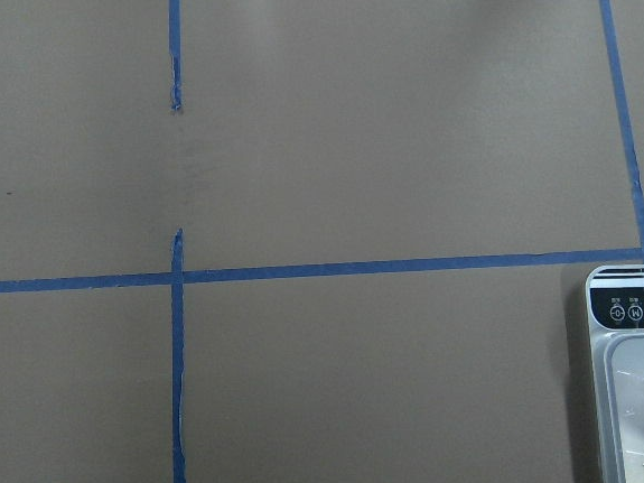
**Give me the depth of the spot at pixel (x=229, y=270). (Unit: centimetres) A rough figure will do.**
44 centimetres.

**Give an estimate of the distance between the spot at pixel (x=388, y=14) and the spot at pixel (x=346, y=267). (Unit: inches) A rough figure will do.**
9 inches.

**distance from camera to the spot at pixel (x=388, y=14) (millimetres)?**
480 millimetres.

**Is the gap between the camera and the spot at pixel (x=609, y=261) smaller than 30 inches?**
Yes.

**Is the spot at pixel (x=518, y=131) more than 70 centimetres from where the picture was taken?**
No.

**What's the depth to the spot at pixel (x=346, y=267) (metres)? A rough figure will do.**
0.44 metres.

